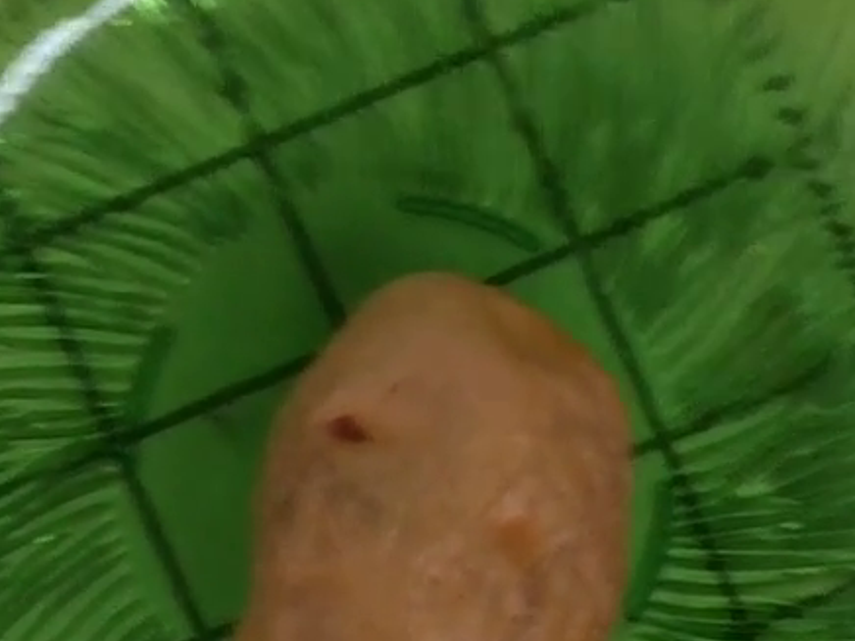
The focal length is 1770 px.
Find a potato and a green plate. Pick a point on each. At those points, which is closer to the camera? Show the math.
Potato: pixel (440, 498), depth: about 27.2 cm
Green plate: pixel (240, 57), depth: about 32.0 cm
Depths: 27.2 < 32.0
Closer to the camera: potato
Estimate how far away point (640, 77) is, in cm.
32.7
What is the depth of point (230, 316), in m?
0.33
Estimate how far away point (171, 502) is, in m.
0.33
